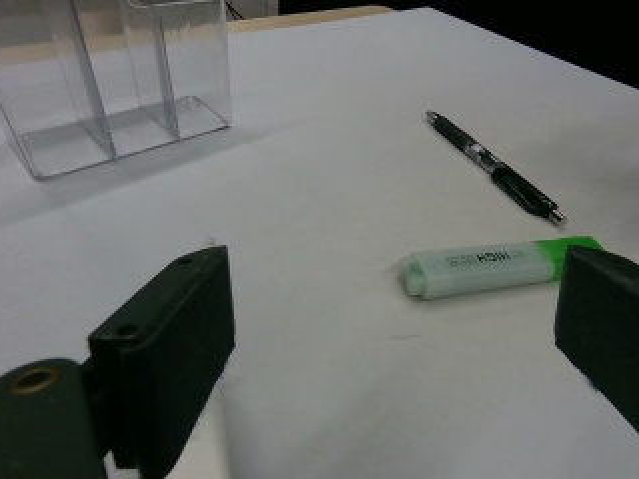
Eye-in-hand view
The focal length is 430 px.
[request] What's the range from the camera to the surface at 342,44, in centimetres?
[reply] roughly 48.0 cm
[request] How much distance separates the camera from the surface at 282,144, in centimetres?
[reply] roughly 31.0 cm
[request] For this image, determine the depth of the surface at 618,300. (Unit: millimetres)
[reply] roughly 73 mm
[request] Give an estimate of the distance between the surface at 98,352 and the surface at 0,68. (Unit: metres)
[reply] roughly 0.221 m
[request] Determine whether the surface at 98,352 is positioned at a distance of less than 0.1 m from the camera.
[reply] yes
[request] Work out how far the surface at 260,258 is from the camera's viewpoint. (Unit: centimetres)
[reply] roughly 22.6 cm
